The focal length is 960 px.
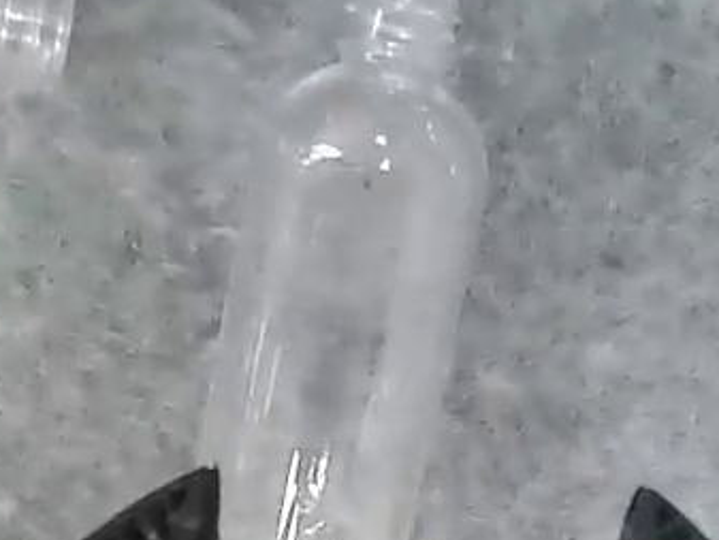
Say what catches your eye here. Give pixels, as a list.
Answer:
- small clear bottle [344,372]

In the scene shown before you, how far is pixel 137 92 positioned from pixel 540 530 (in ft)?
0.418

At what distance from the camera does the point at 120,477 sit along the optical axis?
19.2 cm

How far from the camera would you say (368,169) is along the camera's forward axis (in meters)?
0.196

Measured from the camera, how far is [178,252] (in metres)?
0.189

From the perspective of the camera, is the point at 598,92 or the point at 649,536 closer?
the point at 649,536

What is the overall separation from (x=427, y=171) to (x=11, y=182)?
8.1 cm

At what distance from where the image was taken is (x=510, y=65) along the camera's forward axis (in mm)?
199

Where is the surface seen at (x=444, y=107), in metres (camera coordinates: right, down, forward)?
(0.017, -0.032, 0.197)

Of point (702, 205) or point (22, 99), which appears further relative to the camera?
point (702, 205)

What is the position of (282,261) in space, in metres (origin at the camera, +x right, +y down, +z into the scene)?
(-0.016, -0.002, 0.194)

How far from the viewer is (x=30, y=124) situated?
0.181 meters

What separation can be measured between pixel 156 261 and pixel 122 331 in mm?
16

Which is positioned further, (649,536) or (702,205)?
(702,205)

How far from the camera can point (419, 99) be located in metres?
0.196

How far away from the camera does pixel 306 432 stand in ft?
0.656

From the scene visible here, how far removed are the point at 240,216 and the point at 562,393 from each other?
8.0 cm

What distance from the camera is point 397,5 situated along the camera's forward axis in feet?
0.632
